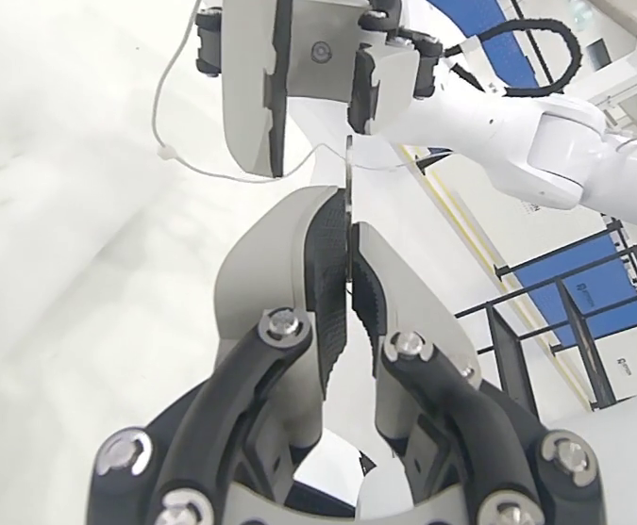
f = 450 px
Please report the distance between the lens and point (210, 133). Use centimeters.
47.8 centimeters
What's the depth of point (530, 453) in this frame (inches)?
2.9 inches
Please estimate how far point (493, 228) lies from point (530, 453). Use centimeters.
426.7 centimeters
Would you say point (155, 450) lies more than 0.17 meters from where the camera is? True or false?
false
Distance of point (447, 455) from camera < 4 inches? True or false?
true
